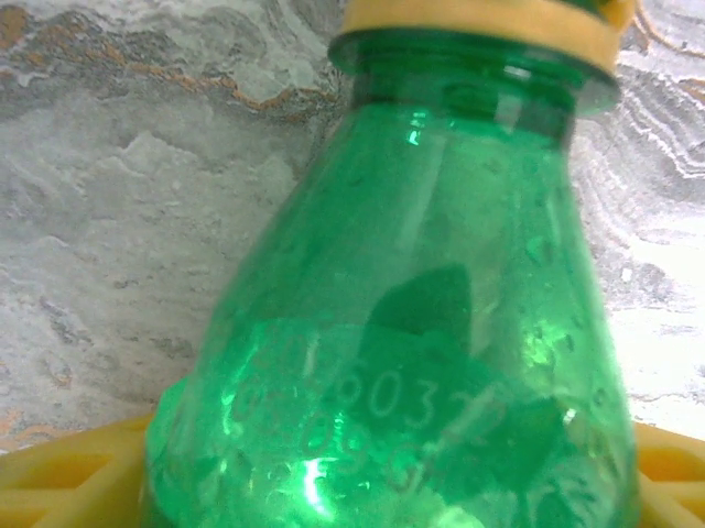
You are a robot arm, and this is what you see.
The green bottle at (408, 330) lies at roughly 6.0 centimetres from the camera.
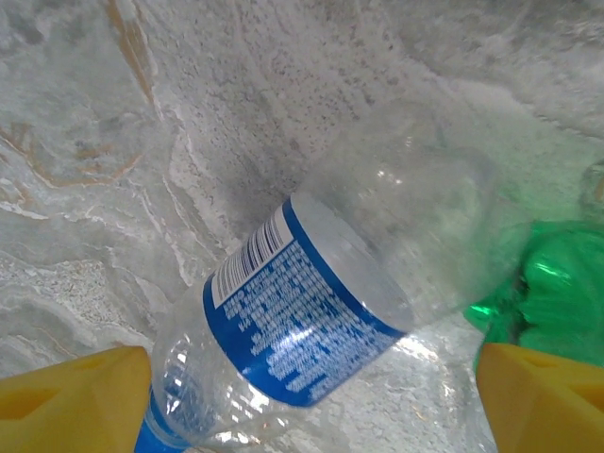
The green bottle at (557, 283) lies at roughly 10.6 centimetres from the camera.
